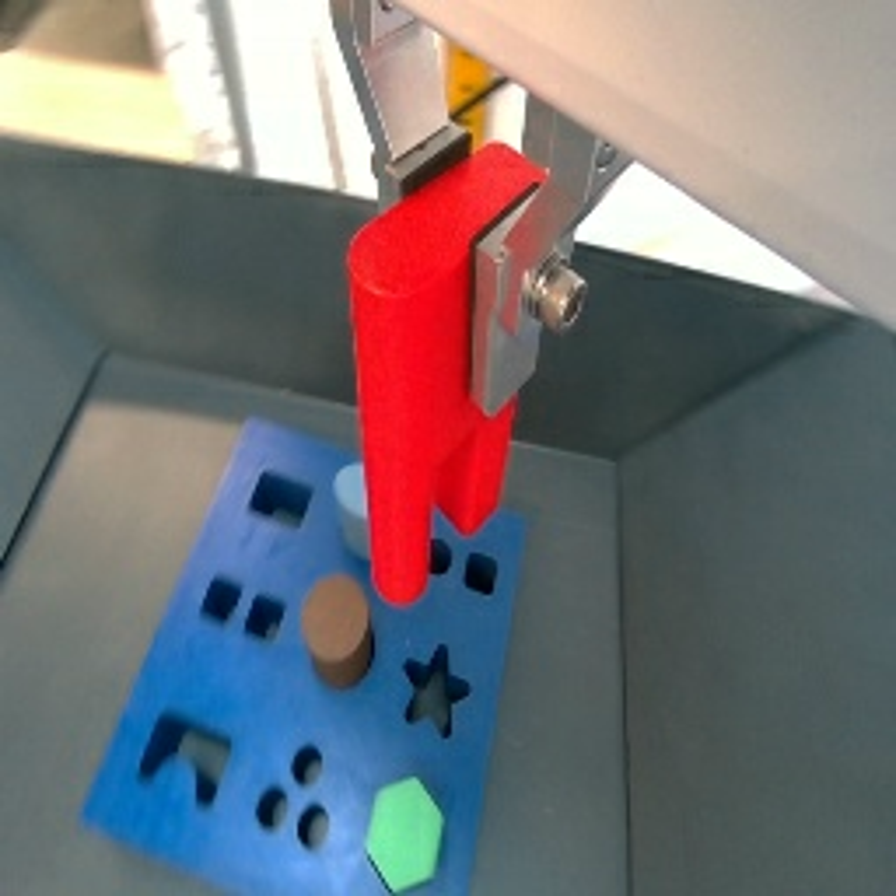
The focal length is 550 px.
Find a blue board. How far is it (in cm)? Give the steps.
Pixel: (229, 761)
Edges: (162, 624), (489, 748)
Apparent span = √((489 - 162)² + (748 - 624)²) = 350 px
True span ≈ 22.7 cm
Depth = focal length · true span / apparent span = 550 · 22.7 / 350 = 35.7 cm
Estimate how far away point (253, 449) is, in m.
0.427
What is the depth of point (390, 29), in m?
0.116
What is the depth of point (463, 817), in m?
0.333
